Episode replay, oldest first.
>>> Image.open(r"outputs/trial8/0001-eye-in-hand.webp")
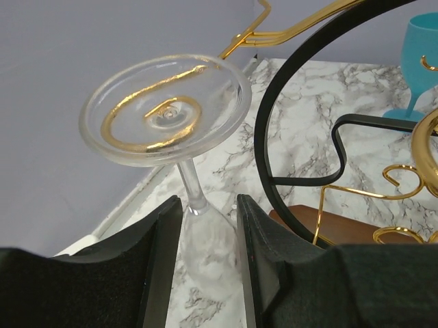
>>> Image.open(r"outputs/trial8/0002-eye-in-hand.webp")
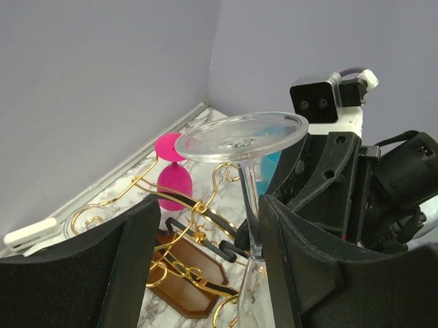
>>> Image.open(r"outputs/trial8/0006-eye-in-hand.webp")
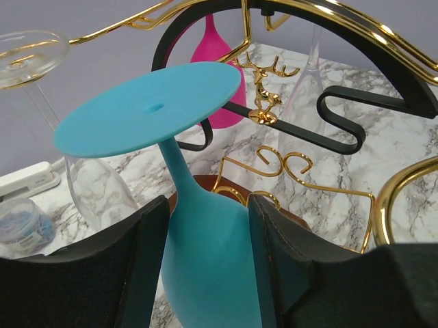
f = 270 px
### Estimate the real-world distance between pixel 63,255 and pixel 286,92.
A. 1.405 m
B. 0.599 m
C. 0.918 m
B.

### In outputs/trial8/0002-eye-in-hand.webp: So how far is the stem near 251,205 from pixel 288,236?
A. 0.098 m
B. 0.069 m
B.

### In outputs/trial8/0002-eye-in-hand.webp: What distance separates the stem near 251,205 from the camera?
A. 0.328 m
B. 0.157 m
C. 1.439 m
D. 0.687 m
B.

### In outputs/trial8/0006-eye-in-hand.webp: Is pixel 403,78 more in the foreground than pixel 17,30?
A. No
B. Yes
B.

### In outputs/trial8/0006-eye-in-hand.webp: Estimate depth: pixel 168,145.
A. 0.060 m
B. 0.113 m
B.

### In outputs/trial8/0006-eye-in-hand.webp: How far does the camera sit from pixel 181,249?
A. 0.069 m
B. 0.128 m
B.

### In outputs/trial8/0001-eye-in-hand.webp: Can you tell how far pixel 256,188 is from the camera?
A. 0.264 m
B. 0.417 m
B.

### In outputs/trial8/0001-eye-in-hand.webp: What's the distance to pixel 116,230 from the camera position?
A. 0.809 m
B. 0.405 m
B.

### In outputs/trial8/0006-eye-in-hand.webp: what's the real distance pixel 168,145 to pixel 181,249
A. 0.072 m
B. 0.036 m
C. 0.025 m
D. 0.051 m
D.

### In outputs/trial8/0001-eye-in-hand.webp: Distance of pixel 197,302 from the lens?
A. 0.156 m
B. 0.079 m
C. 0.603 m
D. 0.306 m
D.

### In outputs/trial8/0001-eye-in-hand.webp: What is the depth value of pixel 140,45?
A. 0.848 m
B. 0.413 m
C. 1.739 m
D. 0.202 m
B.

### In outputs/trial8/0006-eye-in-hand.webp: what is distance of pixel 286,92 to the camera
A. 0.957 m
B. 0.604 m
B.

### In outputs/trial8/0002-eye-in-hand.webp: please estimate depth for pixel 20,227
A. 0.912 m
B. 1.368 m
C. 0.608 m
C.

